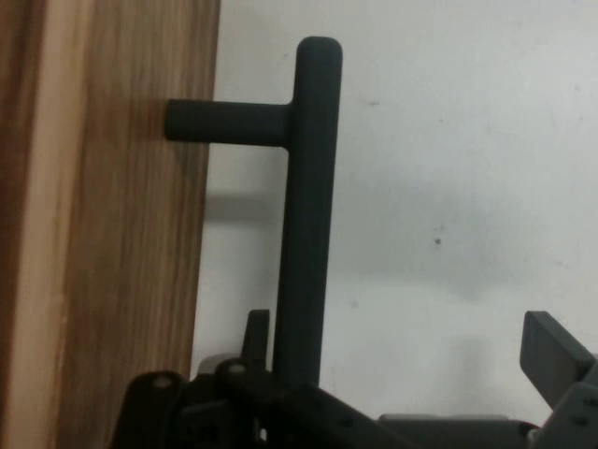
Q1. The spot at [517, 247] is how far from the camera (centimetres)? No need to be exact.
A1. 24 centimetres

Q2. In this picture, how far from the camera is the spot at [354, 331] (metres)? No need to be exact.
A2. 0.25 metres

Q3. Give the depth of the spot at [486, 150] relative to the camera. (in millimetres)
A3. 247 millimetres

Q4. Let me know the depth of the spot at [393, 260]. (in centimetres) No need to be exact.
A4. 25 centimetres

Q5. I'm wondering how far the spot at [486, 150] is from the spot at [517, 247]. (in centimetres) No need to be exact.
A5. 4 centimetres

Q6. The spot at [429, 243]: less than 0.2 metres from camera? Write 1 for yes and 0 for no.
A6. 0

